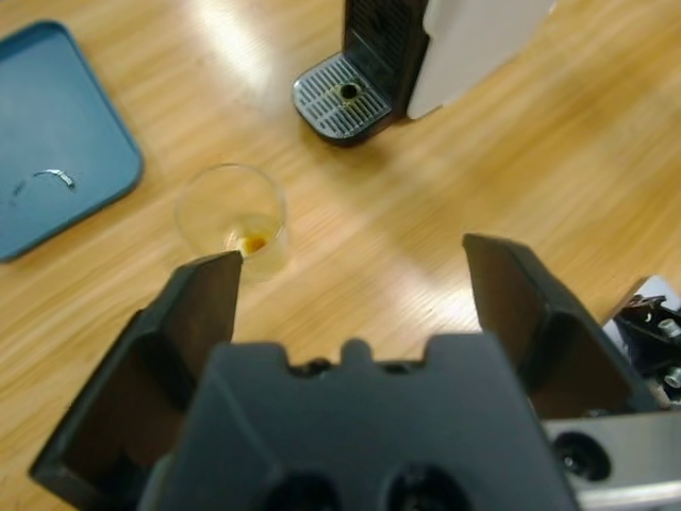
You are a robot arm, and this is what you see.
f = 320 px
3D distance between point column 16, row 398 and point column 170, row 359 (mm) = 294
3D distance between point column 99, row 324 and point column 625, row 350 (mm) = 473
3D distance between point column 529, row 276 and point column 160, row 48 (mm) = 423
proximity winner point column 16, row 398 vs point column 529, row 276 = point column 529, row 276
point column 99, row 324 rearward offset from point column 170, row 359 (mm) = 188
